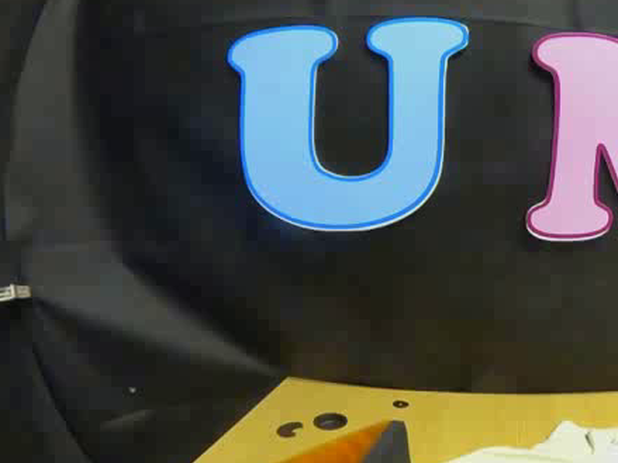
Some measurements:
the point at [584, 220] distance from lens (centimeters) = 49.2
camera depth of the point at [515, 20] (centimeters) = 48.2
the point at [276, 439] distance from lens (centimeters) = 61.7
